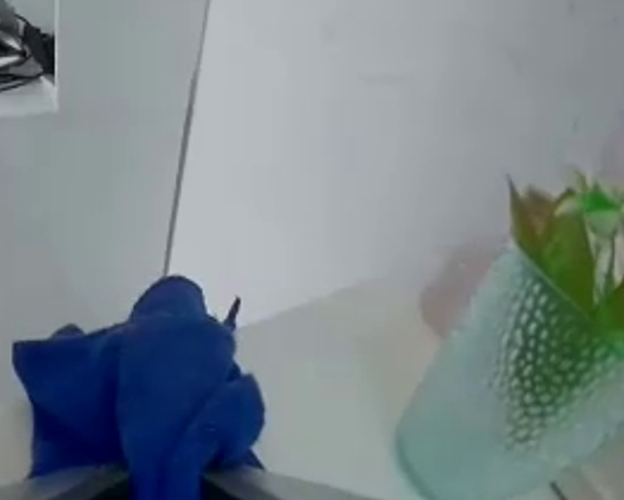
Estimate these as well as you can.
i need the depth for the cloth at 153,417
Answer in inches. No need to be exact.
4 in
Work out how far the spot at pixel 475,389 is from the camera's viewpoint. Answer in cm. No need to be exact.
13 cm
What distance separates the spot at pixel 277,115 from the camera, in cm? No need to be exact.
50 cm
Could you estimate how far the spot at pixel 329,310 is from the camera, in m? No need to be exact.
0.23 m
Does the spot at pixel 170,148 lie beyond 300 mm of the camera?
yep
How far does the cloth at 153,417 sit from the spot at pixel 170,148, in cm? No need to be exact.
64 cm
